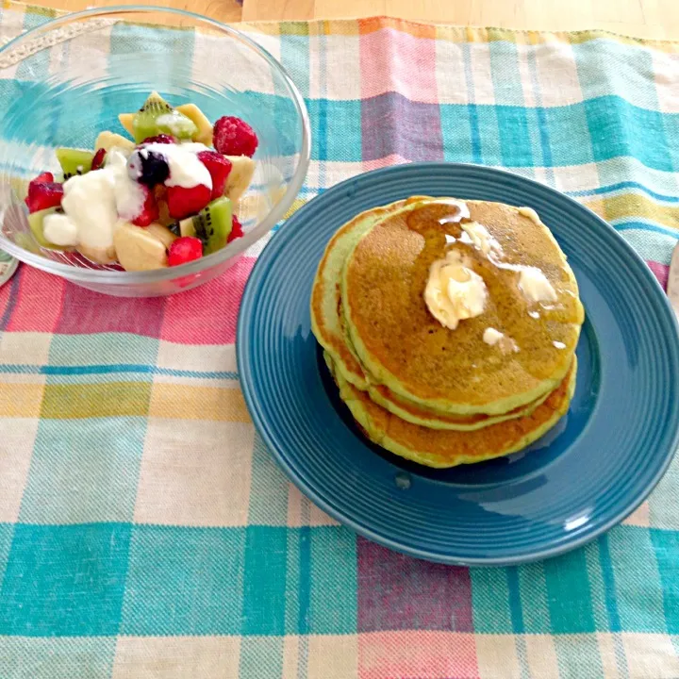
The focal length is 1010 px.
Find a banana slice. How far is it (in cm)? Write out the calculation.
Position in the image: (138, 248)
Endpoints: (115, 231), (163, 267)
Size in pixels = sqrt((163 - 115)**2 + (267 - 231)**2) = 60 px
Real size ~ 3.1 cm
Distance = focal length * real size / size in pixels = 1010 * 3.1 / 60 = 52.2 cm
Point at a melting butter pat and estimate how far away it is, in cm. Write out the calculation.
Position in the image: (454, 291)
Endpoints: (447, 253), (456, 326)
Size in pixels = sqrt((456 - 447)**2 + (326 - 253)**2) = 74 px
Real size ~ 3.6 cm
Distance = focal length * real size / size in pixels = 1010 * 3.6 / 74 = 49.1 cm
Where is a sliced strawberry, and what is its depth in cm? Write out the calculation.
Position in the image: (216, 171)
Endpoints: (211, 151), (222, 195)
Size in pixels = sqrt((222 - 211)**2 + (195 - 151)**2) = 45 px
Real size ~ 2.4 cm
Distance = focal length * real size / size in pixels = 1010 * 2.4 / 45 = 53.9 cm
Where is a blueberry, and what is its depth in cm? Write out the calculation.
Position in the image: (148, 167)
Endpoints: (127, 160), (169, 174)
Size in pixels = sqrt((169 - 127)**2 + (174 - 160)**2) = 44 px
Real size ~ 2.2 cm
Distance = focal length * real size / size in pixels = 1010 * 2.2 / 44 = 50.5 cm
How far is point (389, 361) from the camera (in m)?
0.477
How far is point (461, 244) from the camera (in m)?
0.497
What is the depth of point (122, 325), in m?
0.558
